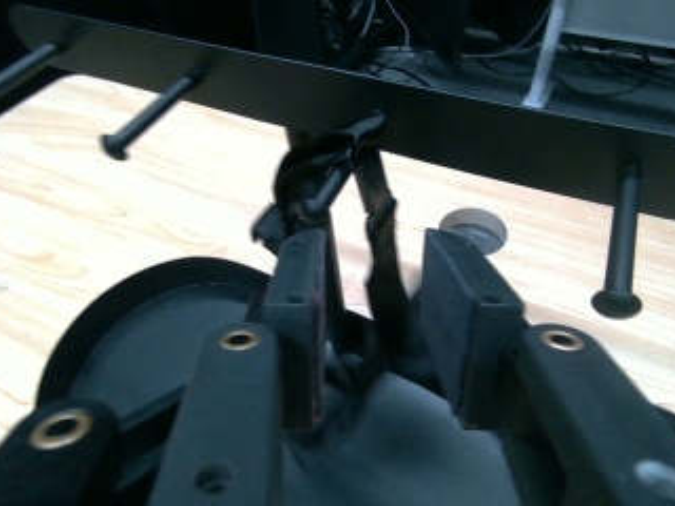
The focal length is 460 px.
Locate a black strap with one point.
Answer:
(387,224)

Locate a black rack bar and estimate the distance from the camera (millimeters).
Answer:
[526,138], 116 millimeters

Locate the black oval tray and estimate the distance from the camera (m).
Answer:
[131, 340], 0.305 m

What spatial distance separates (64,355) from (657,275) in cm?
38.3

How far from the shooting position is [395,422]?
9.92 inches

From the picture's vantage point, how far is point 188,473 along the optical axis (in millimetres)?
48

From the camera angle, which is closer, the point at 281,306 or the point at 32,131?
the point at 281,306

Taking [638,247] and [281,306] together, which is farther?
[638,247]

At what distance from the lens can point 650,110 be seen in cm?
144.9

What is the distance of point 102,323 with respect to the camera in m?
0.304

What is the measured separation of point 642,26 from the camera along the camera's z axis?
1.261 m

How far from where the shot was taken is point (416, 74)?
1.681m

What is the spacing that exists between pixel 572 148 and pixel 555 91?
168.2 centimetres

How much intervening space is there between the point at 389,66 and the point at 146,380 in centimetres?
169.5

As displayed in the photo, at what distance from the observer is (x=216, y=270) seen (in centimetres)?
31.7

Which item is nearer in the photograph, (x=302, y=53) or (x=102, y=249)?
(x=102, y=249)

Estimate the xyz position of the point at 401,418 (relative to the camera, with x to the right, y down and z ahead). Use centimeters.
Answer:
(3.6, 9.2, 25.3)

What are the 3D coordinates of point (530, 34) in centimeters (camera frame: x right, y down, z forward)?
(69.2, -78.3, 163.6)

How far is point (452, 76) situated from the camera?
1654 mm

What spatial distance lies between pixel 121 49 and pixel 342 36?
166.3 cm
